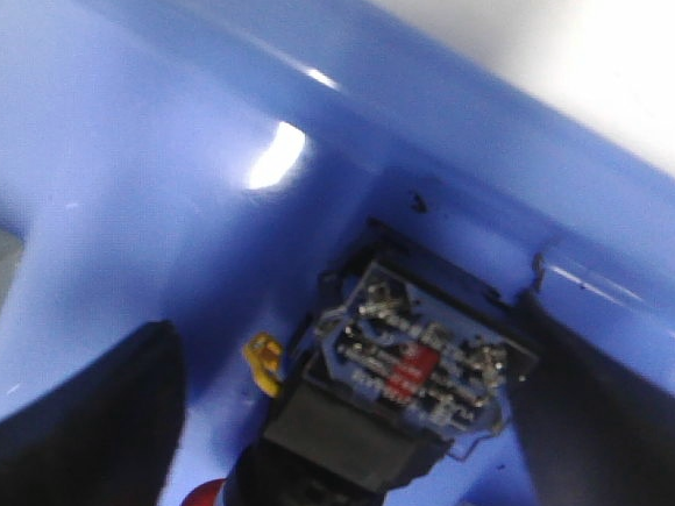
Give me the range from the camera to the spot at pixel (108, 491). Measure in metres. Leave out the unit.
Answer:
0.086
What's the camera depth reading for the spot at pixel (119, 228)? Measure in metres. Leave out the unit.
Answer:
0.121
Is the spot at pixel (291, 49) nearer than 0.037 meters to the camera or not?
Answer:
nope
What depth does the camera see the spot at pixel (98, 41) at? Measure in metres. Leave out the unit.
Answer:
0.108
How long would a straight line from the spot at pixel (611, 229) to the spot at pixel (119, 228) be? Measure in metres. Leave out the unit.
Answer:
0.094
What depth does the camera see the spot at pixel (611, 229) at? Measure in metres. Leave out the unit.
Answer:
0.090
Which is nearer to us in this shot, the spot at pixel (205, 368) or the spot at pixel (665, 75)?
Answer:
spot at pixel (665, 75)
